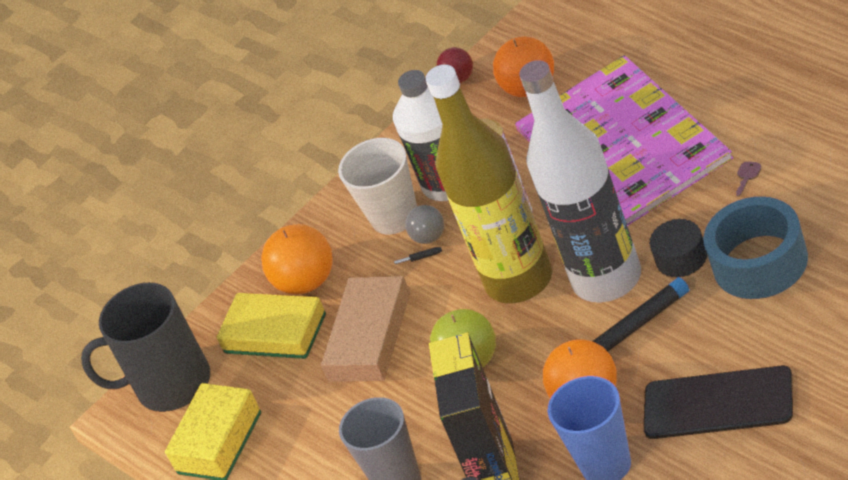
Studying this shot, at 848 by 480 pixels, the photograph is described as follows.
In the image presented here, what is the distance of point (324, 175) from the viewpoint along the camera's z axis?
4.112m

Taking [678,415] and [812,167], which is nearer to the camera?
[678,415]

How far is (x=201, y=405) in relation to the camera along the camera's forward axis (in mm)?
2821

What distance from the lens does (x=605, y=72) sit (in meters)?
3.040

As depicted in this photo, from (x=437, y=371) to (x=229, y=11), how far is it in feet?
6.478

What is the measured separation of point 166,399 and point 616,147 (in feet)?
1.847

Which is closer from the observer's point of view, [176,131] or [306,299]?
[306,299]

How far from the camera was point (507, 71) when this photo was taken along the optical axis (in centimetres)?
302.6

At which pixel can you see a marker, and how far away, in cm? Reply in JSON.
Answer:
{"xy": [642, 314], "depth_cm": 276.2}

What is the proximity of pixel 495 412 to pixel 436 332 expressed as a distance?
0.530 ft

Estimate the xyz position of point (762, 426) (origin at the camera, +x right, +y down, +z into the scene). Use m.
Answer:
(0.332, 0.183, 2.635)

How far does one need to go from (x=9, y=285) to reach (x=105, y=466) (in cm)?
45.1

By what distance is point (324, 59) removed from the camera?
169.36 inches

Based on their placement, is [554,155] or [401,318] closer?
[554,155]

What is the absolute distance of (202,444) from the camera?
2.782 meters

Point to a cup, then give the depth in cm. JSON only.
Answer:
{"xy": [379, 440], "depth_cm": 271.0}

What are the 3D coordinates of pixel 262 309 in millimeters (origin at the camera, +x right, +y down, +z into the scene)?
(-175, 75, 2911)

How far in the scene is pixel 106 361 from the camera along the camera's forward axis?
3.968 m

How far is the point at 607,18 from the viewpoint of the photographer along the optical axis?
10.234 feet
